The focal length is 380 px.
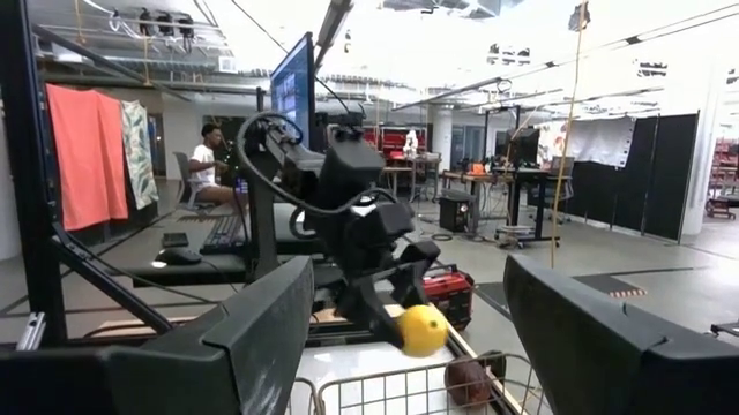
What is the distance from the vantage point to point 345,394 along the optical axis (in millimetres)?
640

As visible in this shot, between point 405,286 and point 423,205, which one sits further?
point 423,205

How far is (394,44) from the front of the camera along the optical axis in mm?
5478

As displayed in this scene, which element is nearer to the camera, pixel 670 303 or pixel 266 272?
pixel 266 272

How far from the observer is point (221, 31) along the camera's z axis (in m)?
5.29

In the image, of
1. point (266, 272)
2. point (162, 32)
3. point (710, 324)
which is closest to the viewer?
point (266, 272)

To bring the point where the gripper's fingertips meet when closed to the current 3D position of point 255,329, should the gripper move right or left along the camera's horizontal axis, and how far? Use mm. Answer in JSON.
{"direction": "left", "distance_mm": 32}

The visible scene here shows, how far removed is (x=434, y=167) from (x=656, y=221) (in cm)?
339.1

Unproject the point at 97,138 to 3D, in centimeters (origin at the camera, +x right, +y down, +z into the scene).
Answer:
(-310.4, -79.2, 414.4)

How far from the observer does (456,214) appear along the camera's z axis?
5.86 meters

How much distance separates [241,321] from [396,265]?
385 mm

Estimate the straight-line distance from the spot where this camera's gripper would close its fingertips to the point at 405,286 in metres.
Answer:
0.35

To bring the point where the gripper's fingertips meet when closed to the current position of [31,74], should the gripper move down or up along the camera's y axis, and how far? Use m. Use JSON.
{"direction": "up", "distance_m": 0.237}

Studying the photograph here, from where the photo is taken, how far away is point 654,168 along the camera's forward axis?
5515mm

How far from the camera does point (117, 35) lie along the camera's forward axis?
17.005ft

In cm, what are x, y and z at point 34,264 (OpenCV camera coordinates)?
(-58.8, 9.6, 63.8)

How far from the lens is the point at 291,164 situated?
1.829 ft

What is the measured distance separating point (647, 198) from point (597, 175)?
2.583ft

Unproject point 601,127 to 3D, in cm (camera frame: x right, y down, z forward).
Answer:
(359.0, -129.8, 585.1)

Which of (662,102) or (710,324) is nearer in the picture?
(710,324)

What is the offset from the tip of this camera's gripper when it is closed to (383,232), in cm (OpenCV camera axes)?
(0.1, 0.7, 30.2)

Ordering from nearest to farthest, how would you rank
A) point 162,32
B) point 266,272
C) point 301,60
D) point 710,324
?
point 266,272 < point 301,60 < point 710,324 < point 162,32

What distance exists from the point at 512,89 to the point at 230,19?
4.34 metres

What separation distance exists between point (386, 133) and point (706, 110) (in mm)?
4485

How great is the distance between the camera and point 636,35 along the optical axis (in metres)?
4.82

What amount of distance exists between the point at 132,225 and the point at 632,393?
18.679 ft

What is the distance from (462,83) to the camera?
5790 mm
